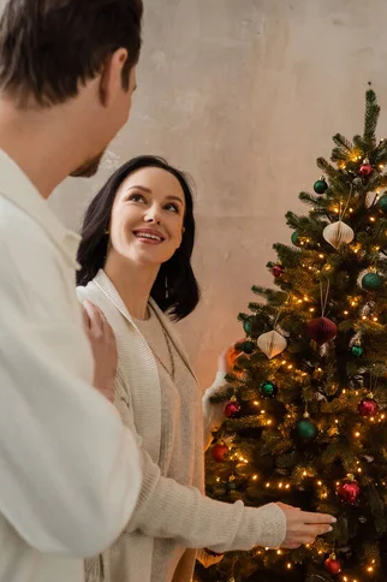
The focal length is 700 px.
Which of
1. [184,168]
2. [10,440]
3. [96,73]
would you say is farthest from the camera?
[184,168]

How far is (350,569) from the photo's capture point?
2214mm

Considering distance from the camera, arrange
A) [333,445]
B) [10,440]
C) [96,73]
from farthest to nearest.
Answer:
[333,445]
[96,73]
[10,440]

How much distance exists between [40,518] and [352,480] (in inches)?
56.1

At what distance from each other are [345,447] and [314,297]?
20.0 inches

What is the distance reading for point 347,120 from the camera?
3.61 m

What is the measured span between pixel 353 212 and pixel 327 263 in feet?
0.71

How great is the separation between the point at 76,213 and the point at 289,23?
1503 mm

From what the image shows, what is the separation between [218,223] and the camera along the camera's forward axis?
3.59 m

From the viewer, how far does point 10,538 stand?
40.1 inches

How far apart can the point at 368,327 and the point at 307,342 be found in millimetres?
230

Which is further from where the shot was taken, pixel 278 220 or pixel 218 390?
pixel 278 220

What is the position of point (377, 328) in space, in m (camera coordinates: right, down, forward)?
(0.58, 0.12, 2.21)

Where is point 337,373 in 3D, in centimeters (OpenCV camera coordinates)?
(48, 28, 234)

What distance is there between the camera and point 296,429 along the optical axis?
2.25 metres

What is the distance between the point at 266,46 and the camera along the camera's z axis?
3646mm

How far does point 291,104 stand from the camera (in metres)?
3.63

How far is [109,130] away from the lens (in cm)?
120

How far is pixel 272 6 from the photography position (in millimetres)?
3654

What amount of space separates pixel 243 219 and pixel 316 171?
459 mm

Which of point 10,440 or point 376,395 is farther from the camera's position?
point 376,395

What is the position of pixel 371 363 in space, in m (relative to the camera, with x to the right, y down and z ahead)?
(0.57, 0.23, 2.23)
